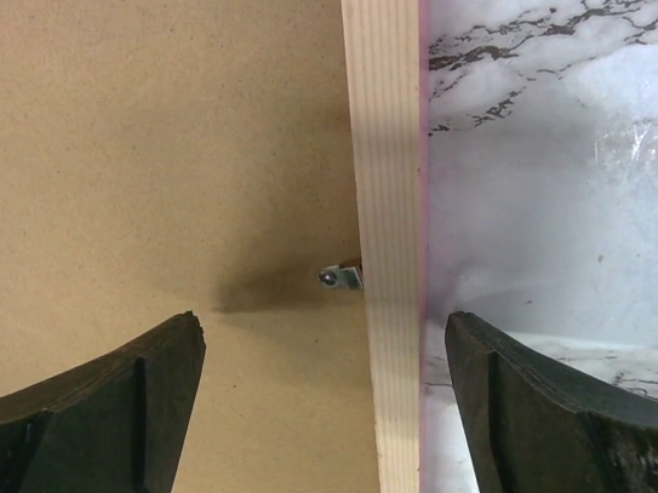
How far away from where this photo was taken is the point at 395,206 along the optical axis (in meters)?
0.123

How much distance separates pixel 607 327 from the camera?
5.44 inches

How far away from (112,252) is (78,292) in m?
0.029

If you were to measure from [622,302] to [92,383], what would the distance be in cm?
13.7

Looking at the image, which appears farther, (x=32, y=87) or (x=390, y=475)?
(x=390, y=475)

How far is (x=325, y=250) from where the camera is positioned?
5.72 inches

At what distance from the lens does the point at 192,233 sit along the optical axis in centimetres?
15.2

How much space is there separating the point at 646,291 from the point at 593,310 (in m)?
0.015

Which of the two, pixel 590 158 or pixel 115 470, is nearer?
pixel 115 470

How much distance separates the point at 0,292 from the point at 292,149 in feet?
0.463

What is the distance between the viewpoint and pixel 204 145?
13.9cm

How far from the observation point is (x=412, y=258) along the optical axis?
0.128 meters

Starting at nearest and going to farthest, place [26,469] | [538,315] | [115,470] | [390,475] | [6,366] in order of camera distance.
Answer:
[26,469]
[115,470]
[538,315]
[390,475]
[6,366]

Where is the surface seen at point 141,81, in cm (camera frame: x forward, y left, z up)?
(13.4, 5.2, 4.6)

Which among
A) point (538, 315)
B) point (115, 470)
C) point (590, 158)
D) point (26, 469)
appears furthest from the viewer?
point (538, 315)

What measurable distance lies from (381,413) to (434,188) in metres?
0.079

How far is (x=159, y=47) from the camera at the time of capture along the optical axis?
0.128 meters

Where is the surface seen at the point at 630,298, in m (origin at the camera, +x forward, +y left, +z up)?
(0.132, -0.086, -0.015)

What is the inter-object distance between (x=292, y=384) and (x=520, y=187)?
0.352 ft

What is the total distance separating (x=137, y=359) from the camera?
0.340 ft

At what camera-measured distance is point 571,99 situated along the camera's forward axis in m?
0.110

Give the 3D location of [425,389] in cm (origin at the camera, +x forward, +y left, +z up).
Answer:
(17.2, -3.6, -5.3)

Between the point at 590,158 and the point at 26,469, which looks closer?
the point at 26,469
